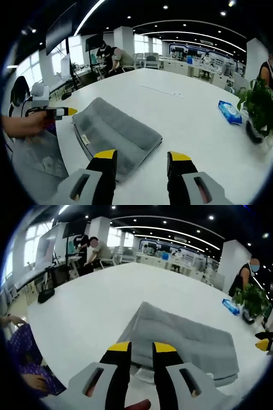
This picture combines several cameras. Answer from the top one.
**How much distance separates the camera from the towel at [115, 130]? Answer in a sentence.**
Looking through the camera, the towel at [115, 130] is about 0.260 m away.

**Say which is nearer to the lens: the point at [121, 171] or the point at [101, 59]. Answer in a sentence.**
Of the point at [121, 171] and the point at [101, 59], the lower depth value goes to the point at [121, 171].

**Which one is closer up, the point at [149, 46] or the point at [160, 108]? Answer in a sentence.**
Of the point at [149, 46] and the point at [160, 108], the camera is closer to the point at [160, 108].

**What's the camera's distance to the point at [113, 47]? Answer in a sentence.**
Along the camera's viewing axis, the point at [113, 47] is 1.798 m out.

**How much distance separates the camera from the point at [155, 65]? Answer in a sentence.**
The photo places the point at [155, 65] at a depth of 2.409 m.

